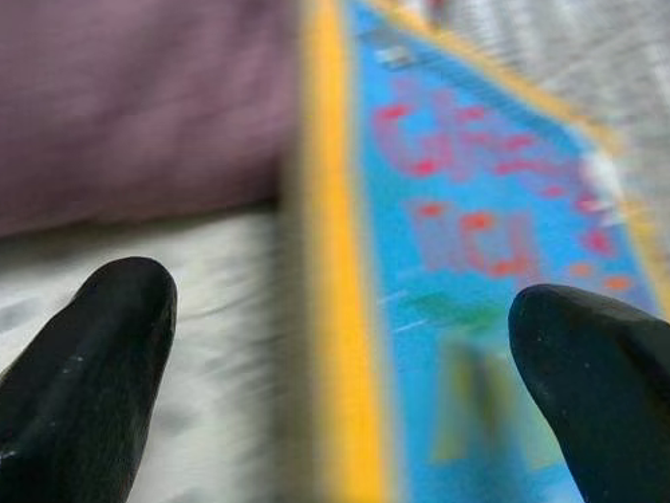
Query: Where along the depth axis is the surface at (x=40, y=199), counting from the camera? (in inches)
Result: 3.7
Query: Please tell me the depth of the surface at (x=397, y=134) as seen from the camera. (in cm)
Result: 15.0
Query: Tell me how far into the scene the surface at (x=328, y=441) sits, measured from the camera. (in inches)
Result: 3.9
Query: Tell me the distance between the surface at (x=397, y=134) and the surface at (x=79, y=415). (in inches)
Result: 4.4
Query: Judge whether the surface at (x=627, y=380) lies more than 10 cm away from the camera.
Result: no
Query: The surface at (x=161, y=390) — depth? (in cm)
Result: 10.8
